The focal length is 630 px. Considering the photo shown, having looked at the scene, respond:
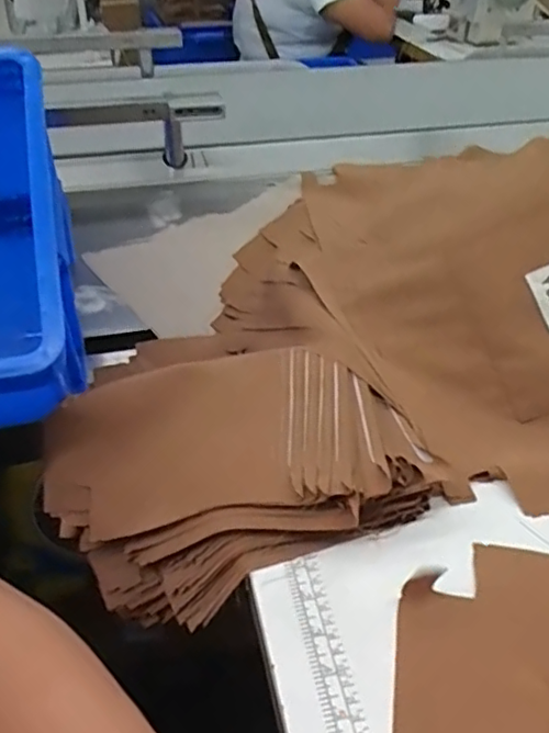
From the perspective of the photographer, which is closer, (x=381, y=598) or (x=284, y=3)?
(x=381, y=598)

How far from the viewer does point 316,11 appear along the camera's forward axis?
1742 mm

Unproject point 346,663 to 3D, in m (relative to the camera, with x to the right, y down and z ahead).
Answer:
(0.043, 0.179, 0.377)

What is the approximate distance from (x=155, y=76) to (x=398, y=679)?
107.1cm

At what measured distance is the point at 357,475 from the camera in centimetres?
44.7

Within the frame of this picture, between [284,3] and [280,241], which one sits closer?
[280,241]

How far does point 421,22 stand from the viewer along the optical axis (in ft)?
6.21

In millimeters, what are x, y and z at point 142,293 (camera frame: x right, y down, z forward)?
(-157, -86, 751)

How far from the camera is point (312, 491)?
0.44m

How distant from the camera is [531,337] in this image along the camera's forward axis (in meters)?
0.55

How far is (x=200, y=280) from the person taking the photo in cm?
76.1

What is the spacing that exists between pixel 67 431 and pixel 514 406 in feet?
1.24

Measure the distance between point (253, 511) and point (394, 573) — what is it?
0.10 metres

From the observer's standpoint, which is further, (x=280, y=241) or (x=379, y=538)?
(x=280, y=241)

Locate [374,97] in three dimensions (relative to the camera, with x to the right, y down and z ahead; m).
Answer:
(0.164, -0.441, 1.058)

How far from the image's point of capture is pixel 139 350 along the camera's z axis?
0.71 metres

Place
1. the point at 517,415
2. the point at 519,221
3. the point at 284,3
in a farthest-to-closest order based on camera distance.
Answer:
1. the point at 284,3
2. the point at 519,221
3. the point at 517,415

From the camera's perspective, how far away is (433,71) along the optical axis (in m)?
1.16

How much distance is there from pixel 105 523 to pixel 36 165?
12.55 inches

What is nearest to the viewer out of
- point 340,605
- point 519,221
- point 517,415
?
point 340,605

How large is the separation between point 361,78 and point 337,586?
0.92 metres

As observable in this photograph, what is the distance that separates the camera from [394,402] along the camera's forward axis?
1.732 feet

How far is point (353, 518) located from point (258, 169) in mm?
578
